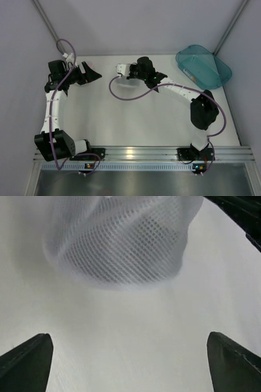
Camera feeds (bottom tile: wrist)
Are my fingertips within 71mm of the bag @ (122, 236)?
No.
